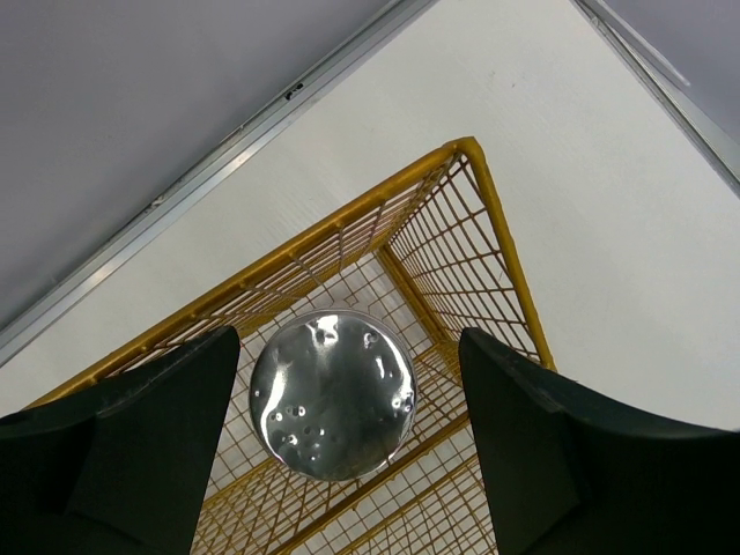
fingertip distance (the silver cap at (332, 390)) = 2.0 centimeters.
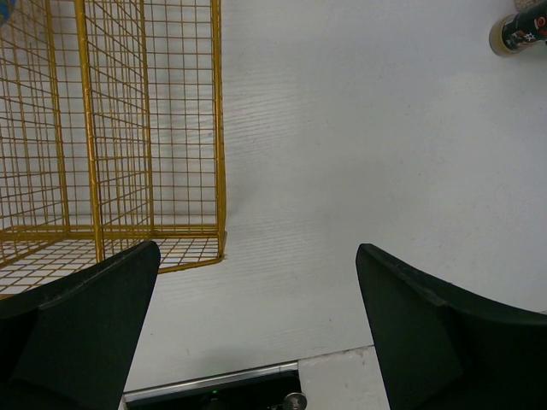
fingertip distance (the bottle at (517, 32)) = 35.4 centimeters.
